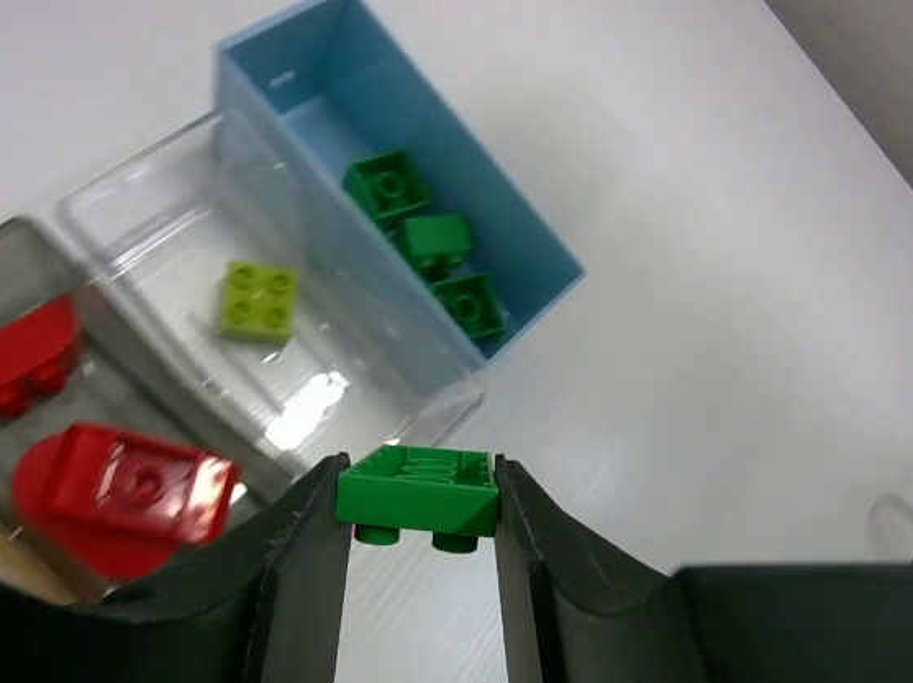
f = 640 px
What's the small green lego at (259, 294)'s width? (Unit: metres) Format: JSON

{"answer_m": 0.032}

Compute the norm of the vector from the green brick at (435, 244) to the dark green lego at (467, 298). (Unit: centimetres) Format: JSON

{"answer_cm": 3.2}

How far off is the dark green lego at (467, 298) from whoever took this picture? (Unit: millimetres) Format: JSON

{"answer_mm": 325}

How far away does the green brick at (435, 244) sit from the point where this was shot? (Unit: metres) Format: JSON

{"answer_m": 0.311}

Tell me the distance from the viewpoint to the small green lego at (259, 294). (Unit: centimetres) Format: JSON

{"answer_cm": 28.9}

